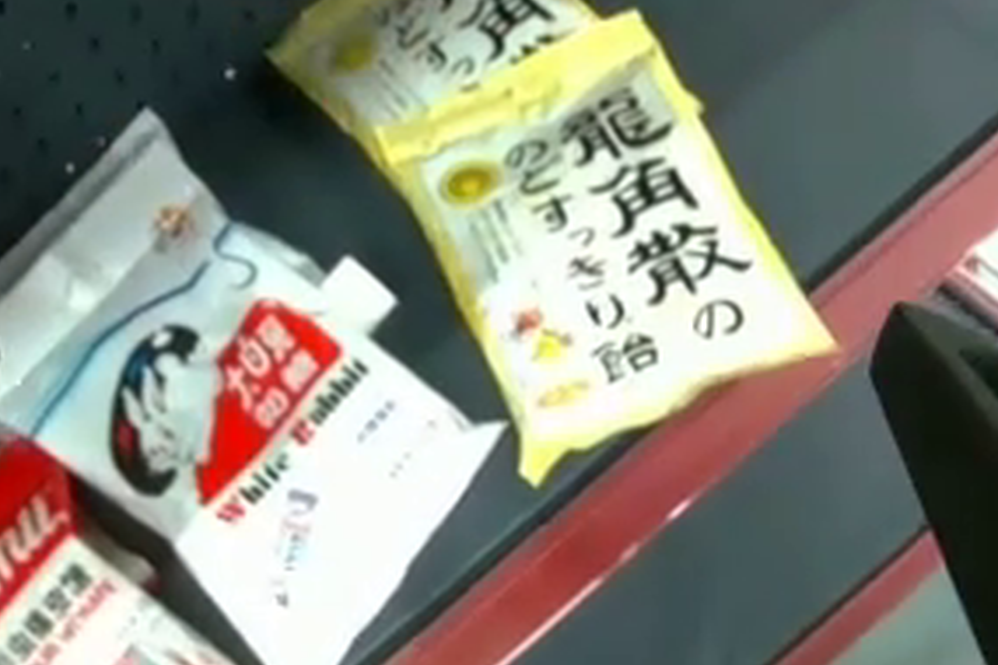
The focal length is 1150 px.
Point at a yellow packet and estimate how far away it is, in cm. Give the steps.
Pixel: (632, 299)
Opposite edges: (460, 300), (729, 180)
Apparent size = √((729 − 460)² + (300 − 180)²) = 295 px
Actual size ≈ 12.3 cm
Distance = focal length × actual size / apparent size = 1150 × 12.3 / 295 = 47.9 cm
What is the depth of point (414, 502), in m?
0.472
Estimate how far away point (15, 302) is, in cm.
50.7
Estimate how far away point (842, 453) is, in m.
0.846
